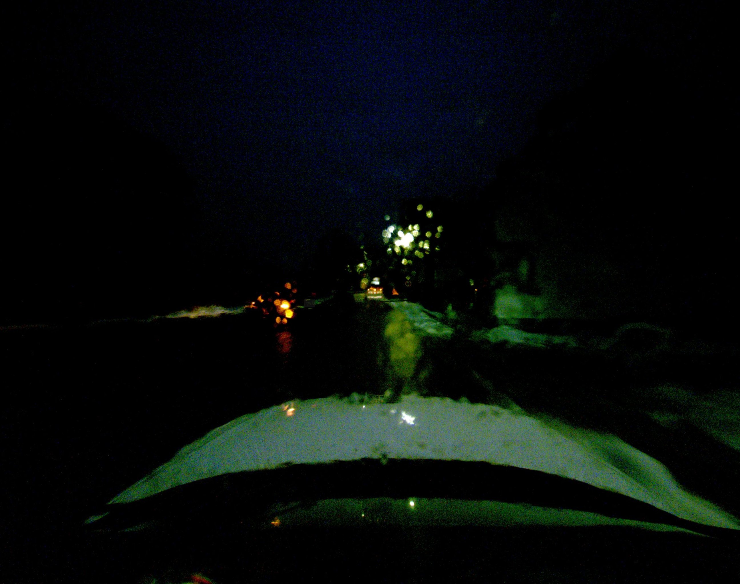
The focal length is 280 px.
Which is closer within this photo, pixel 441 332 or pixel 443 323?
pixel 441 332

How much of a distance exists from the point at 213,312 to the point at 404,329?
60.9 feet

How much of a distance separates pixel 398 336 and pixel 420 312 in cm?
812

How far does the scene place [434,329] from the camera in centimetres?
981

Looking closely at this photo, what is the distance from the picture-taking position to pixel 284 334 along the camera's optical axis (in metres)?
9.80

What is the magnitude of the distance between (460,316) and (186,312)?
70.0ft

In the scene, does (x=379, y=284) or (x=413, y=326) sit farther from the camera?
(x=379, y=284)

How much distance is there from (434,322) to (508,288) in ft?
10.2

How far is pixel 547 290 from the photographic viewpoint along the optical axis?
998 centimetres

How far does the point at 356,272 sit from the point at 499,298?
29.4 meters

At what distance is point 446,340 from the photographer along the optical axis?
8331mm

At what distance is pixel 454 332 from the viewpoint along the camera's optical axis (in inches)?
385

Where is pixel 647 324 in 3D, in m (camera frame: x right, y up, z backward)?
(9.38, -1.18, -9.56)

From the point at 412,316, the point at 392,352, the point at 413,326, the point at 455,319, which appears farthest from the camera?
the point at 412,316

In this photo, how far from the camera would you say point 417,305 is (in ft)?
74.4

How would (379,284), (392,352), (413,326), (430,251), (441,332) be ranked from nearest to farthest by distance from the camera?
1. (392,352)
2. (441,332)
3. (413,326)
4. (430,251)
5. (379,284)

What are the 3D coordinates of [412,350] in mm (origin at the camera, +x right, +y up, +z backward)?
(953, -1512, -7021)

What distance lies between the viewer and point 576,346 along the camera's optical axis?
792 cm

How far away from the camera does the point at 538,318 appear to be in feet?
32.6

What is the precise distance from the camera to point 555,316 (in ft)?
32.4

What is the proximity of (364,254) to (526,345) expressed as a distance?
31.9 metres

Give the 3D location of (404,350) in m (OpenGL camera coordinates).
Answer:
(0.75, -1.51, -7.04)
